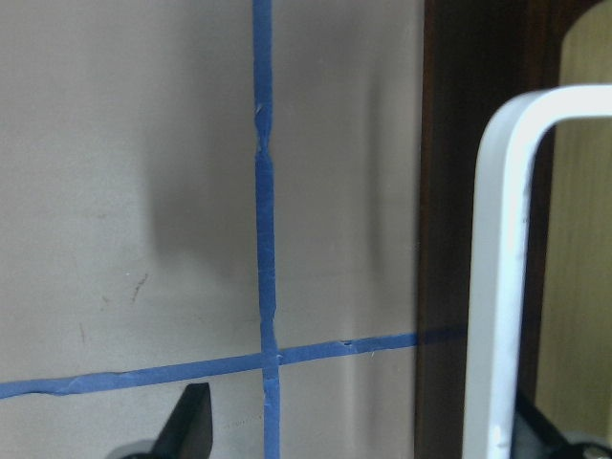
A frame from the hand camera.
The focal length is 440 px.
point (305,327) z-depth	271 mm
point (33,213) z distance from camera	221 mm
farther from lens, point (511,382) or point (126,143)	point (126,143)
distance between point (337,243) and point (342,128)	67 mm
